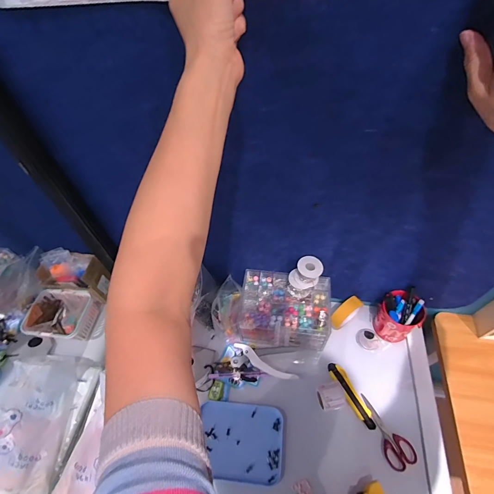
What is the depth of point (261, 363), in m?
0.746
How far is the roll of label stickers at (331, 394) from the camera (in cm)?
69.9
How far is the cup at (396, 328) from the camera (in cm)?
77.4
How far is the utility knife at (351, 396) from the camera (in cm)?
71.9
